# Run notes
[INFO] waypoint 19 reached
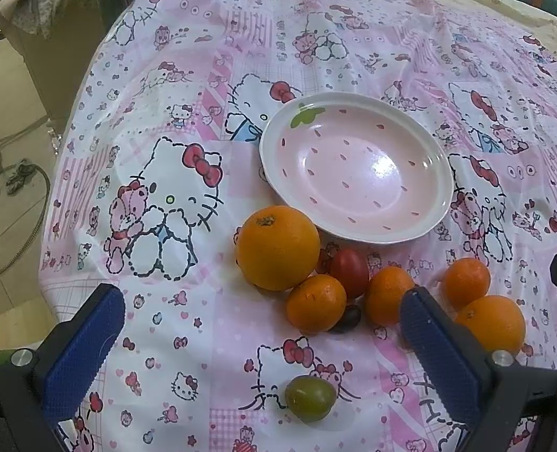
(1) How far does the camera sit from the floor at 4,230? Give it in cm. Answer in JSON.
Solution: {"estimate_cm": 74.0}
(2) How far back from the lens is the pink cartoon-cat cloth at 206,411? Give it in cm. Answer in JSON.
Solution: {"estimate_cm": 18.0}
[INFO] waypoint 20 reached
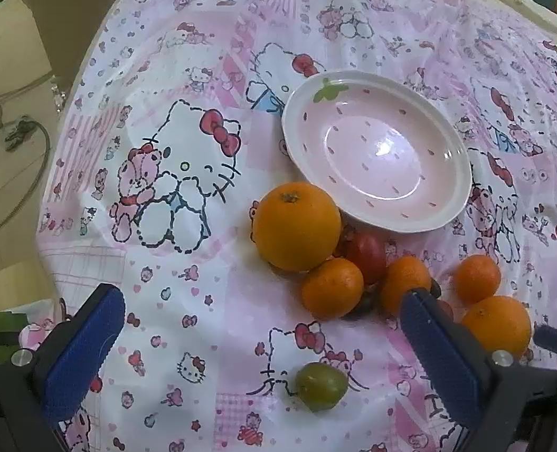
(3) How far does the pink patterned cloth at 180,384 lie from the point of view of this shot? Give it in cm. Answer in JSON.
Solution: {"estimate_cm": 17.4}
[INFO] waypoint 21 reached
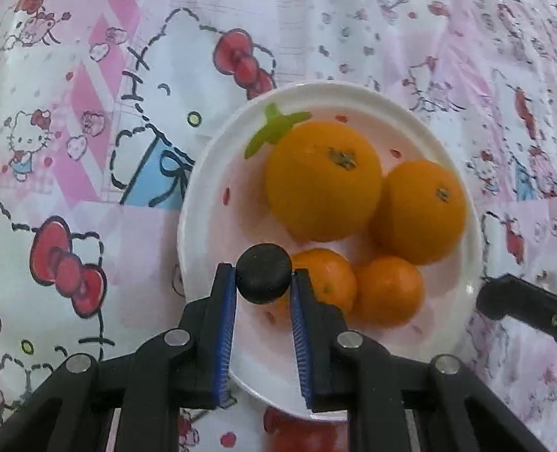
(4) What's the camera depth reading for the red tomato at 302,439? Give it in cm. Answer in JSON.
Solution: {"estimate_cm": 14.8}
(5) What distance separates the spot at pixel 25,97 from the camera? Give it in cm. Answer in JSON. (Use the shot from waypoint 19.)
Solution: {"estimate_cm": 105.7}
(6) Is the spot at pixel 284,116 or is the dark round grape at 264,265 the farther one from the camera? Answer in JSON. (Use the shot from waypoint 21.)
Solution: {"estimate": "spot at pixel 284,116"}
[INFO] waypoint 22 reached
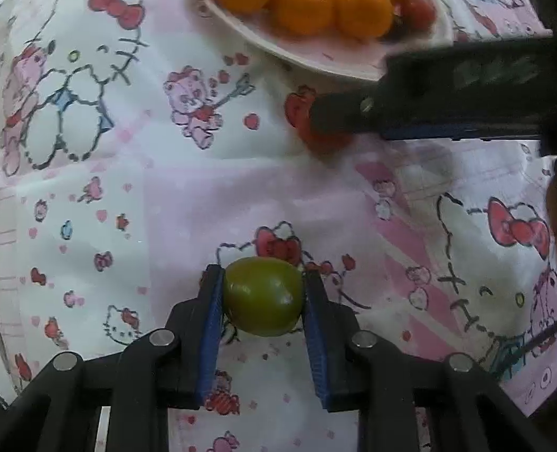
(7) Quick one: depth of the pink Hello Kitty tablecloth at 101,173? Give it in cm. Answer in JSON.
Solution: {"estimate_cm": 13.6}
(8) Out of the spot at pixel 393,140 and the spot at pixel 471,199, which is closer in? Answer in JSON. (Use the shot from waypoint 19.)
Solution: {"estimate": "spot at pixel 471,199"}
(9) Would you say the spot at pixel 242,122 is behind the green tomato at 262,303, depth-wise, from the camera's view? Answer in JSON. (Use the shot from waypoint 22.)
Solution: {"estimate": true}
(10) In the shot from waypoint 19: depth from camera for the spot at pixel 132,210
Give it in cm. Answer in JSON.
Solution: {"estimate_cm": 24.7}
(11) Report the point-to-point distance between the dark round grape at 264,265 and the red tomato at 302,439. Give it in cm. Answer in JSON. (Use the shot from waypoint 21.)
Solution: {"estimate_cm": 10.7}
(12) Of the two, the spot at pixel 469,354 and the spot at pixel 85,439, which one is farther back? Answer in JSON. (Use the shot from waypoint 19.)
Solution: {"estimate": "spot at pixel 85,439"}
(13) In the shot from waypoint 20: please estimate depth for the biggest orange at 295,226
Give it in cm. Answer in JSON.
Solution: {"estimate_cm": 20.7}
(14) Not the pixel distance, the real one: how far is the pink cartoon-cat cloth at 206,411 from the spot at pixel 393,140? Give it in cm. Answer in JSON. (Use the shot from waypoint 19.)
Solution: {"estimate_cm": 32.5}
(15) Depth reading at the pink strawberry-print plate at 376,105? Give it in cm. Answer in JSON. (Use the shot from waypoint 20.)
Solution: {"estimate_cm": 33.6}
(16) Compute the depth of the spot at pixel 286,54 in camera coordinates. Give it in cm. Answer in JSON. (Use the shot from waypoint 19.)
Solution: {"estimate_cm": 42.3}
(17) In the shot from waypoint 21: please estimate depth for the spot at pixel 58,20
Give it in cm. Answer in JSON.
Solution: {"estimate_cm": 13.2}
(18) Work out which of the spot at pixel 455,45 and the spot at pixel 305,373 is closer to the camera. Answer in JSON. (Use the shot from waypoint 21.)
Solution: {"estimate": "spot at pixel 305,373"}
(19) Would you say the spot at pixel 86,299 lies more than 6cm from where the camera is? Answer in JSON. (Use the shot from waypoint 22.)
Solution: {"estimate": true}
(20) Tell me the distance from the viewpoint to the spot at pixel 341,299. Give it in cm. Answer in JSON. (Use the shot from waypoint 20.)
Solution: {"estimate_cm": 20.6}
